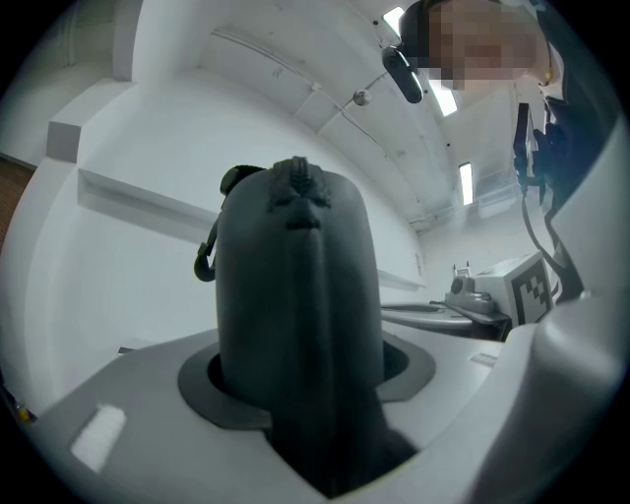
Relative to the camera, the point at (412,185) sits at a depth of 2385 mm.
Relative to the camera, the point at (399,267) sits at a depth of 2228 mm.
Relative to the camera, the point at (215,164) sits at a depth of 762 mm.
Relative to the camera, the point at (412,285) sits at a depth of 2755 mm.
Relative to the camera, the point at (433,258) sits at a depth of 3334 mm.
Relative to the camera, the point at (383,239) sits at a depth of 2051 mm.
